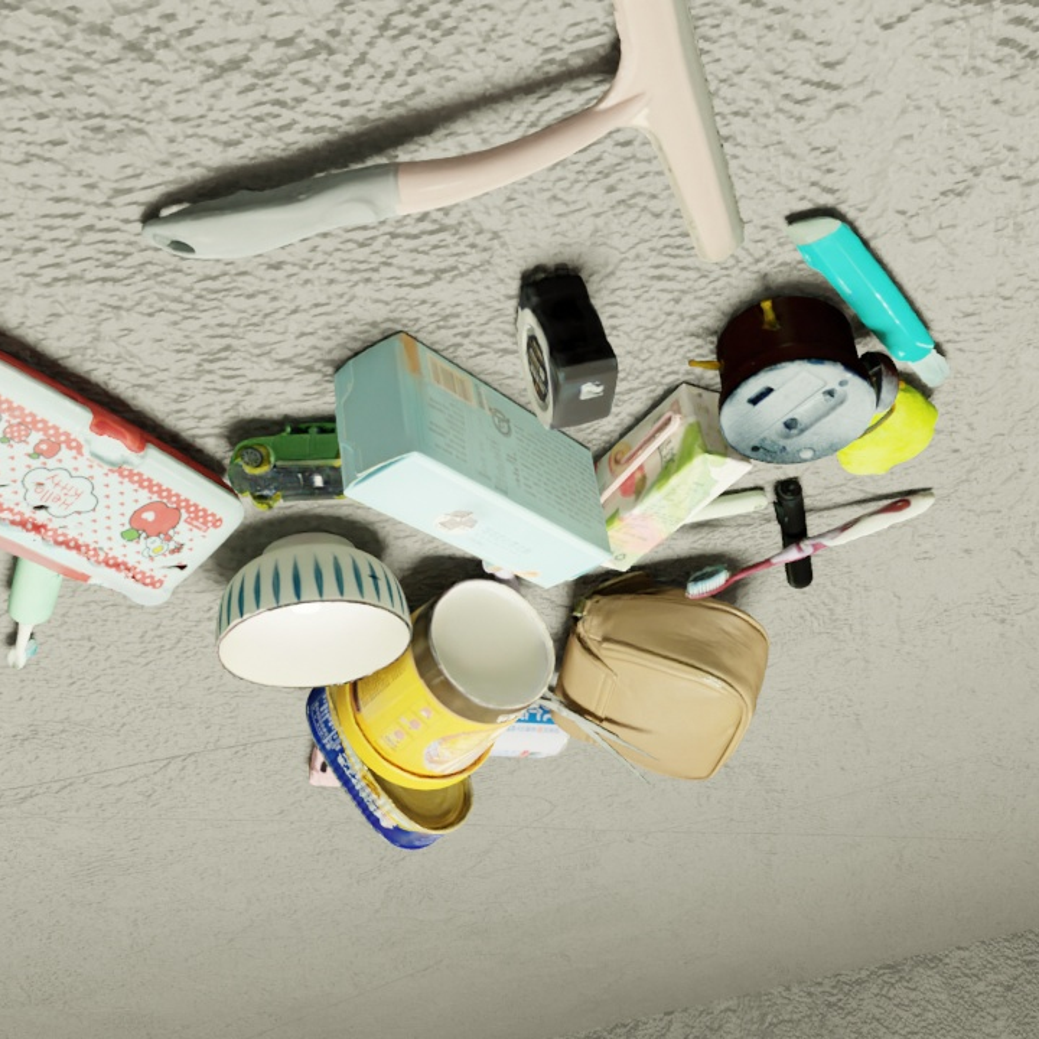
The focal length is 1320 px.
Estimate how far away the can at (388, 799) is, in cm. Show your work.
Edge pixels: (305, 705), (465, 819)
True size ≈ 14.3 cm
Apparent size = √((465 - 305)² + (819 - 705)²) = 196 px
Distance = focal length · true size / apparent size = 1320 · 14.3 / 196 = 96.3 cm
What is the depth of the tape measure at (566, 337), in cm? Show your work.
Edge pixels: (546, 265), (583, 424)
True size ≈ 8.0 cm
Apparent size = √((583 - 546)² + (424 - 265)²) = 163 px
Distance = focal length · true size / apparent size = 1320 · 8.0 / 163 = 64.8 cm
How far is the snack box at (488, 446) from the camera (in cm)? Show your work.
Edge pixels: (335, 386), (611, 558)
True size ≈ 17.6 cm
Apparent size = √((611 - 335)² + (558 - 386)²) = 325 px
Distance = focal length · true size / apparent size = 1320 · 17.6 / 325 = 71.5 cm
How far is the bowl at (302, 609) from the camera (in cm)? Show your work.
Edge pixels: (217, 618), (410, 618)
True size ≈ 11.9 cm
Apparent size = 410 - 217 = 193 px
Distance = focal length · true size / apparent size = 1320 · 11.9 / 193 = 81.4 cm
